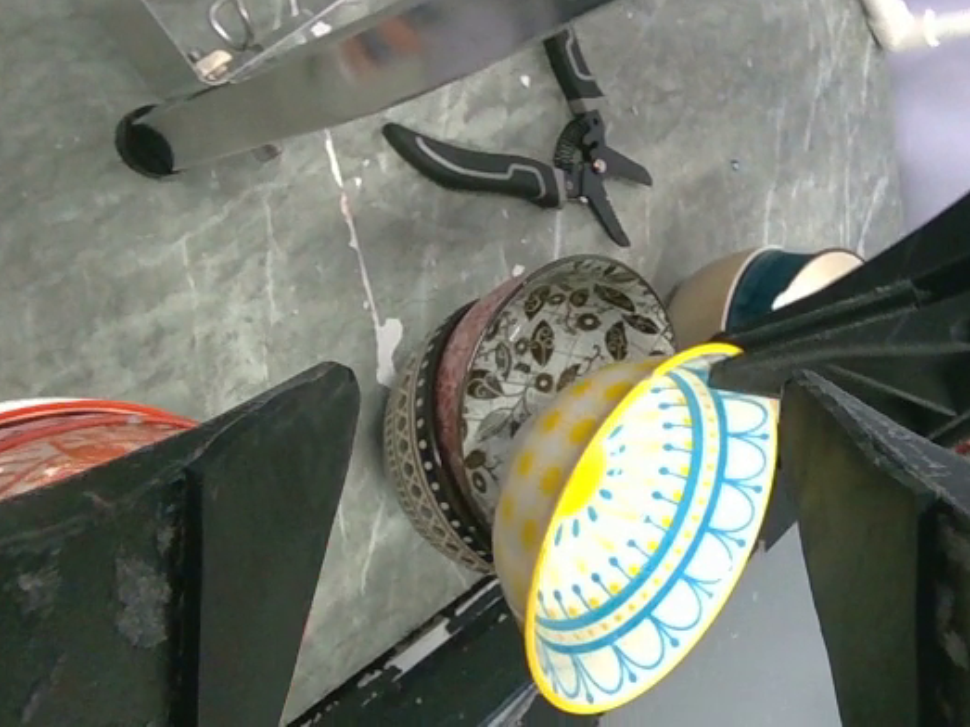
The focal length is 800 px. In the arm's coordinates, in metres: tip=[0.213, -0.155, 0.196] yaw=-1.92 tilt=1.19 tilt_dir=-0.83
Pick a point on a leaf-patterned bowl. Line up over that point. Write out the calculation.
Leaf-patterned bowl: at (585, 319)
Spot straight below the gripper: (165, 360)
Error right in the image ≈ 0.122 m
Error up in the image ≈ 0.017 m
Image right, in the arm's axes = (cos(yaw), sin(yaw)) = (cos(-1.92), sin(-1.92)) = (-0.342, -0.940)
Image up, in the arm's axes = (-sin(yaw), cos(yaw)) = (0.940, -0.342)
Move = error right × image right + error up × image up = 0.122 × (-0.342, -0.940) + 0.017 × (0.940, -0.342) = (-0.026, -0.120) m
Target = tip + move = (0.213, -0.155) + (-0.026, -0.120) = (0.187, -0.275) m
Distance to move = √((-0.026)² + (-0.120)²) = 0.123 m
Lined up before the move (within 0.02 m)? 0.123 ≥ 0.02, so no
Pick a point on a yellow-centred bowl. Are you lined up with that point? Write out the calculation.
Yellow-centred bowl: at (557, 431)
Spot straight below the gripper: (165, 360)
Error right in the image ≈ 0.070 m
Error up in the image ≈ -0.020 m
Image right, in the arm's axes = (cos(yaw), sin(yaw)) = (cos(-1.92), sin(-1.92)) = (-0.342, -0.940)
Image up, in the arm's axes = (-sin(yaw), cos(yaw)) = (0.940, -0.342)
Move = error right × image right + error up × image up = 0.070 × (-0.342, -0.940) + (-0.020) × (0.940, -0.342) = (-0.043, -0.059) m
Target = tip + move = (0.213, -0.155) + (-0.043, -0.059) = (0.170, -0.214) m
Distance to move = √((-0.043)² + (-0.059)²) = 0.073 m
Lined up (within 0.02 m)? 0.073 ≥ 0.02, so no
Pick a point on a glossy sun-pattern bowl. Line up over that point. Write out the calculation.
Glossy sun-pattern bowl: at (650, 533)
Spot straight below the gripper: (165, 360)
Error right in the image ≈ 0.125 m
Error up in the image ≈ -0.060 m
Image right, in the arm's axes = (cos(yaw), sin(yaw)) = (cos(-1.92), sin(-1.92)) = (-0.342, -0.940)
Image up, in the arm's axes = (-sin(yaw), cos(yaw)) = (0.940, -0.342)
Move = error right × image right + error up × image up = 0.125 × (-0.342, -0.940) + (-0.060) × (0.940, -0.342) = (-0.099, -0.097) m
Target = tip + move = (0.213, -0.155) + (-0.099, -0.097) = (0.114, -0.252) m
Distance to move = √((-0.099)² + (-0.097)²) = 0.139 m
Lined up before the move (within 0.02 m)? 0.139 ≥ 0.02, so no
